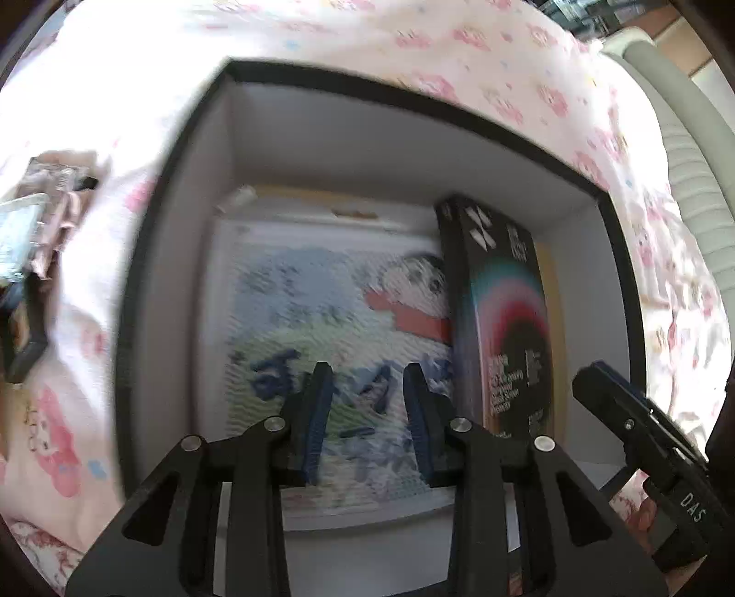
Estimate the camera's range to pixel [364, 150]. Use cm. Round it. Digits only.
14

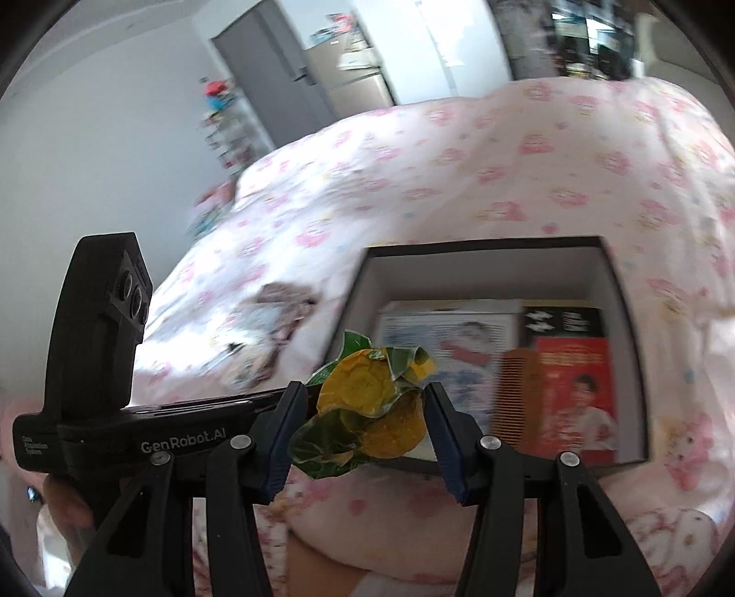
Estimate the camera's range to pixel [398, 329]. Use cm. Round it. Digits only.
34

